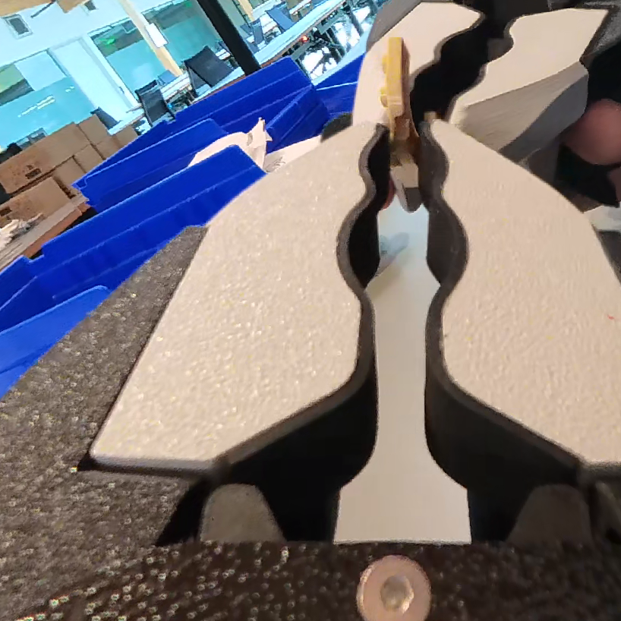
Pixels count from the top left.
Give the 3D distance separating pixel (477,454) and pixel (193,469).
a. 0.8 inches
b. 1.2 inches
b
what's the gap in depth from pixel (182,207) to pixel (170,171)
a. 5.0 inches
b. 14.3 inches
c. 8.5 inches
c
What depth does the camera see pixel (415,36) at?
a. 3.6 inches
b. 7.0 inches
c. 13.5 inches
b
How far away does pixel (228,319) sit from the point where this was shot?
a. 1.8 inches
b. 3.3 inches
b
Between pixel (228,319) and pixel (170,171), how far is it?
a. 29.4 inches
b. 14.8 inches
a
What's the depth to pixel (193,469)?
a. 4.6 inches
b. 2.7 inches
b
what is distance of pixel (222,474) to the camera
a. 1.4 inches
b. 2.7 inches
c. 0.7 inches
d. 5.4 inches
b
